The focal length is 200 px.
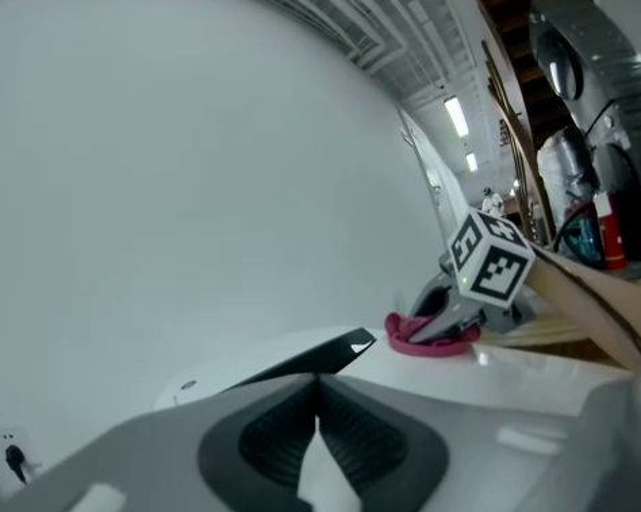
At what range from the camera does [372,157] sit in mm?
1117

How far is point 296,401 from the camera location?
7.8 cm

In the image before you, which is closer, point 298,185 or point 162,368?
point 162,368

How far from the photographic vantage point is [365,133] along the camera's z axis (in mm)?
1163

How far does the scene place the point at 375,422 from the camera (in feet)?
0.188

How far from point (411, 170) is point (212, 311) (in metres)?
1.855

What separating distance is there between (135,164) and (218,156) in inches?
7.82

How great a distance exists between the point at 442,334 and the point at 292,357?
200mm

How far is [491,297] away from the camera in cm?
17.1

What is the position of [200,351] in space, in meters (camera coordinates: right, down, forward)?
(-0.231, 0.183, 0.330)

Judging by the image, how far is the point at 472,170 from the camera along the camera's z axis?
4374 millimetres

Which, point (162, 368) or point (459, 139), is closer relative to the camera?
point (162, 368)

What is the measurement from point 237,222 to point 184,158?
0.655ft

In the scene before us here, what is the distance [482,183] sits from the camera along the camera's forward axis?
14.090 ft

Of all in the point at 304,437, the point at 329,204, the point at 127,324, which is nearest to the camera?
the point at 304,437

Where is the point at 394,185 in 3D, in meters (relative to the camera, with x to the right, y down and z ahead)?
(0.468, -0.452, 1.240)

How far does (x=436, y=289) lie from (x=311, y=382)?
24.4 cm

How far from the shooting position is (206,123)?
17.91 inches

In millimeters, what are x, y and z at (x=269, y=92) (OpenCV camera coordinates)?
(-185, -630, 658)

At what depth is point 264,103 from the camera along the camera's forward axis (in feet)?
2.048

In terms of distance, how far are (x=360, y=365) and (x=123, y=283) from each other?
419mm

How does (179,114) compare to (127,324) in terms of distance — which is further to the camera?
(179,114)

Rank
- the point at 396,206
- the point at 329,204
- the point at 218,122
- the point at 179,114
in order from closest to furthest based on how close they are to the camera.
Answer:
the point at 179,114
the point at 218,122
the point at 329,204
the point at 396,206
